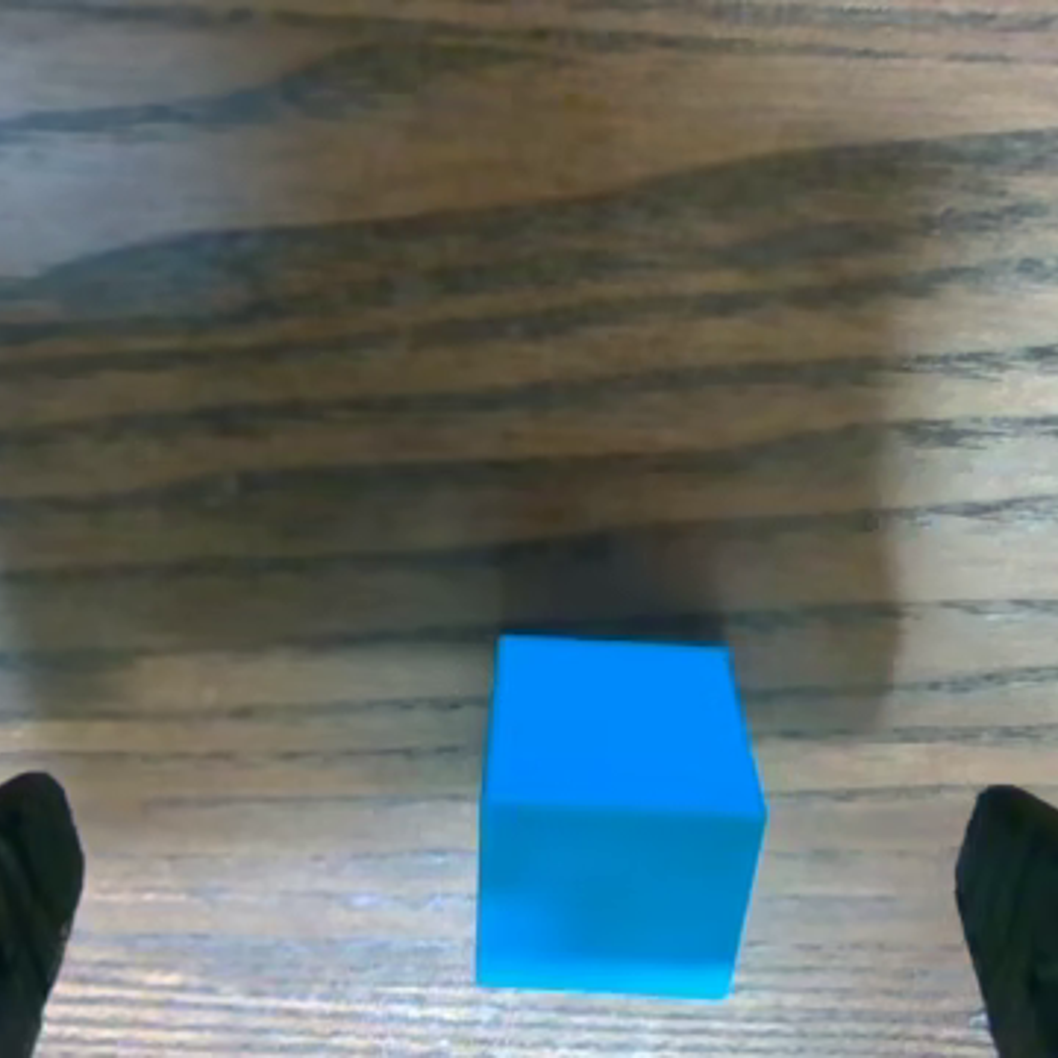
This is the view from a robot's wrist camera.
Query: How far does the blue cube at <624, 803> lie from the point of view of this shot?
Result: 8.6 centimetres
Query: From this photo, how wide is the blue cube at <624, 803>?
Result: 2.5 centimetres
